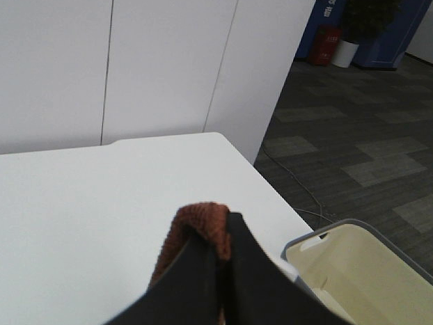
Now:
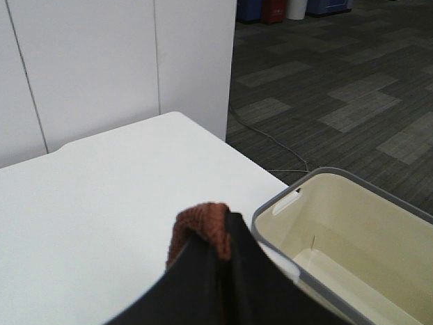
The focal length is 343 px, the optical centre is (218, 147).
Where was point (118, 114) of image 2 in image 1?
[169, 123]
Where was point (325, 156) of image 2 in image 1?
[341, 206]
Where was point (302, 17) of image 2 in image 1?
[347, 66]
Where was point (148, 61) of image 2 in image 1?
[207, 83]
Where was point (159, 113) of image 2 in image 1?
[203, 131]
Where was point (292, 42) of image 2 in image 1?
[331, 88]
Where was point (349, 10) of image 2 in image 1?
[395, 69]
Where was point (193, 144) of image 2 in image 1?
[229, 166]
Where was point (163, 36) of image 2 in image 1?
[225, 65]
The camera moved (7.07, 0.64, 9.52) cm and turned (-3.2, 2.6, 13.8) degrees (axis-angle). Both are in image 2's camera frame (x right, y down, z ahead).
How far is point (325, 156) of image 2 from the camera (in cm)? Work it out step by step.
Match in image 1: (341, 206)
Lens distortion: small
Without the rotation = (341, 206) rotated by (3.2, -2.6, -13.8) degrees = (331, 157)
Parallax in x = 331 - 325 = 6 px, too small to triangulate
Estimated depth: about 225.3 cm
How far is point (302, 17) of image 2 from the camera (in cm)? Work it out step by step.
Match in image 1: (347, 66)
Lens distortion: small
Without the rotation = (347, 66) rotated by (3.2, -2.6, -13.8) degrees = (306, 20)
Parallax in x = 306 - 302 = 4 px, too small to triangulate
Estimated depth: about 523.5 cm
